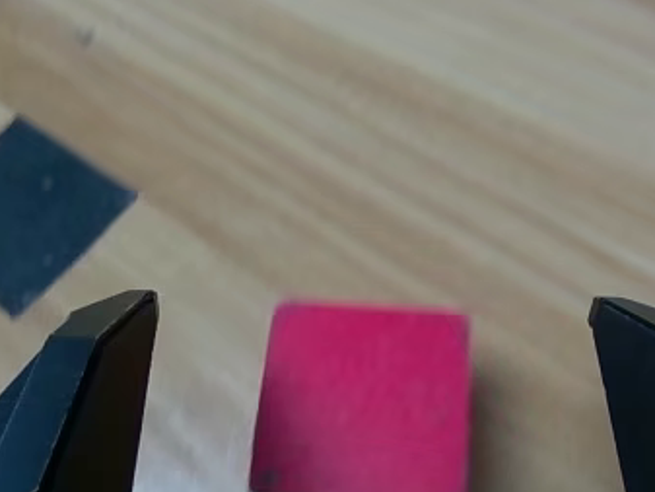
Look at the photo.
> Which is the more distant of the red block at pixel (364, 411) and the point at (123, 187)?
The point at (123, 187).
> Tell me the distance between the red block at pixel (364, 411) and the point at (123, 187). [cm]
About 12.0 cm.
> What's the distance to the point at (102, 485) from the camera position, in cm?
About 9.6 cm.
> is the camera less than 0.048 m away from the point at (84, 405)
No.
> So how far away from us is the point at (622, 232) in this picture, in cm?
About 19.6 cm.
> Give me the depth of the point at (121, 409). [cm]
About 10.6 cm.
